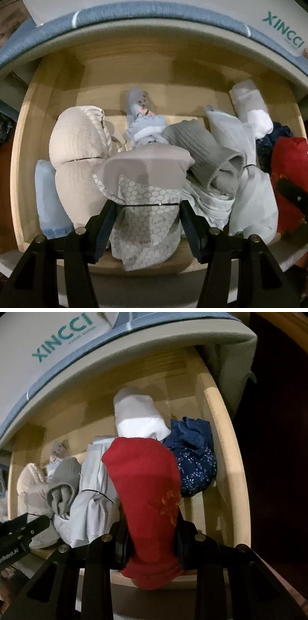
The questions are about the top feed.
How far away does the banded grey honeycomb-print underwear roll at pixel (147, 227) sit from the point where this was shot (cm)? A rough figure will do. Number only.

10

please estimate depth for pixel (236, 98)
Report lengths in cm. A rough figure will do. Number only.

19

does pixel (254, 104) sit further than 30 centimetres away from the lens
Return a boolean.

False

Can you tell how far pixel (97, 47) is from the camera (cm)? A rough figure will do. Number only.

18

